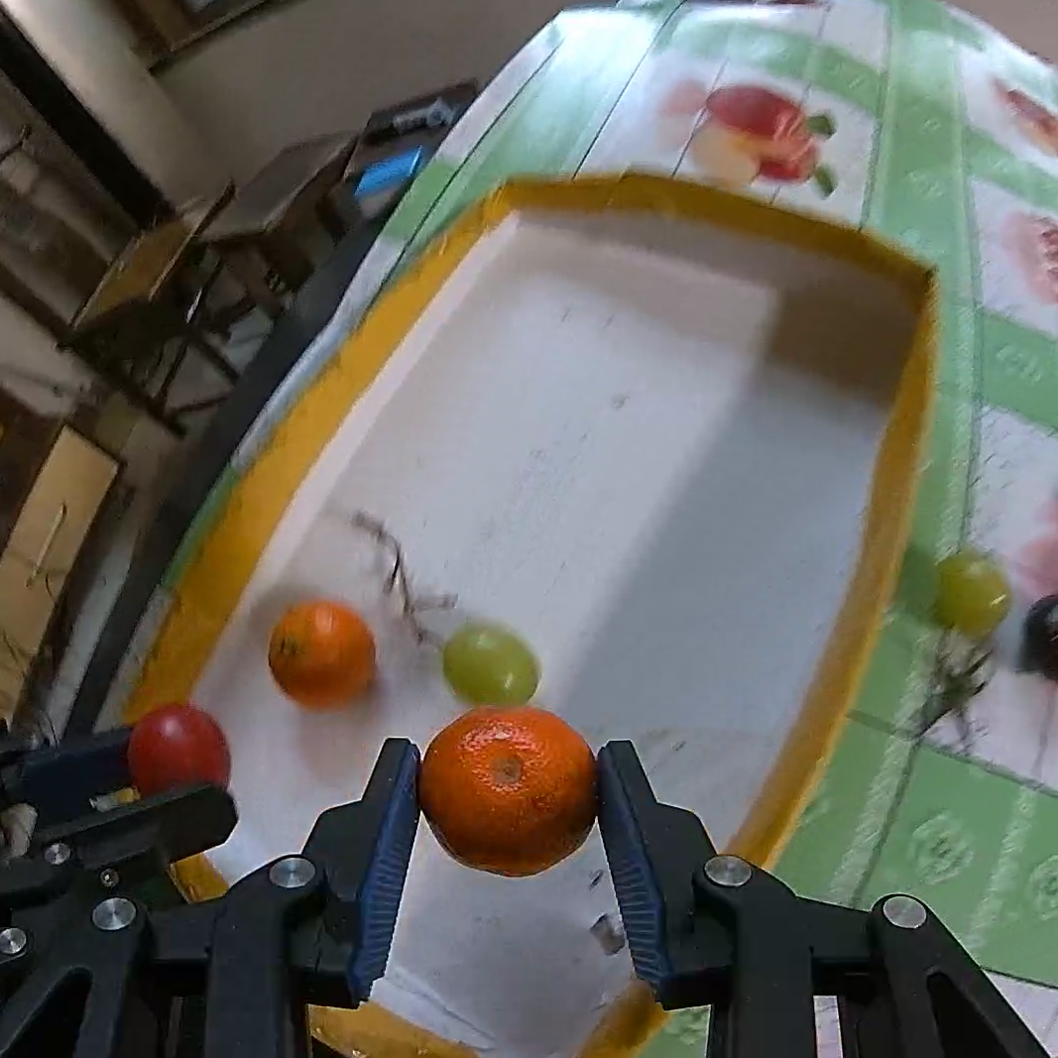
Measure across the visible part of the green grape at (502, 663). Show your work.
Actual size: about 2.8 cm
Edge pixels: (441, 663), (538, 663)
Apparent size = 538 - 441 = 97 px
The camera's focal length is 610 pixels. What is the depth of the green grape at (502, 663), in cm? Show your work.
Distance = focal length * actual size / apparent size = 610 * 2.8 / 97 = 17.6 cm
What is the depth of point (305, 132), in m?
1.215
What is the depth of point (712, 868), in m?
0.078
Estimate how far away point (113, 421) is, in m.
1.528
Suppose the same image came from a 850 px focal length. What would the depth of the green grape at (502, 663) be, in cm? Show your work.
Distance = focal length * actual size / apparent size = 850 * 2.8 / 97 = 24.5 cm
